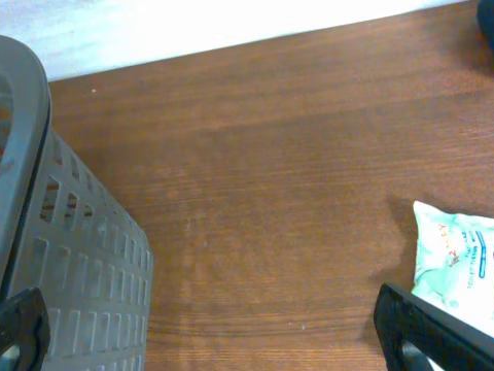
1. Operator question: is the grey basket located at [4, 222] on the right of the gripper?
no
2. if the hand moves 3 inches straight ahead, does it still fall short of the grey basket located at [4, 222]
no
